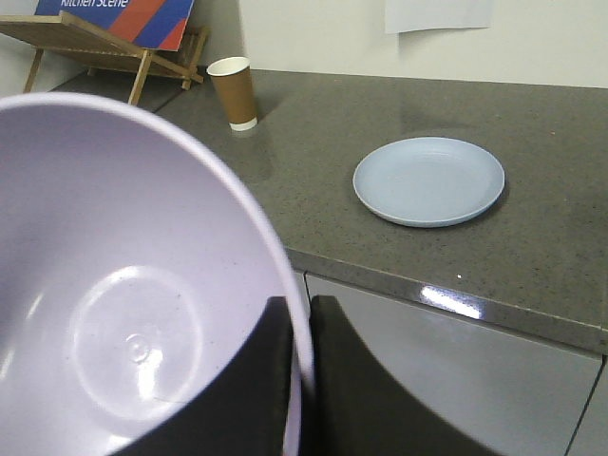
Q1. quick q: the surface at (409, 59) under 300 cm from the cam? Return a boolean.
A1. True

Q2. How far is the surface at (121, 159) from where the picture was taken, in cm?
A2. 14.1

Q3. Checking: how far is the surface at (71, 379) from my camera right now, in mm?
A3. 162

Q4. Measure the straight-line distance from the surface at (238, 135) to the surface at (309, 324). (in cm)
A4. 92.7

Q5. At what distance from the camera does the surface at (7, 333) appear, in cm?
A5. 16.1

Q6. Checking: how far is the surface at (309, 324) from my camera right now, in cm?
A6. 11.2

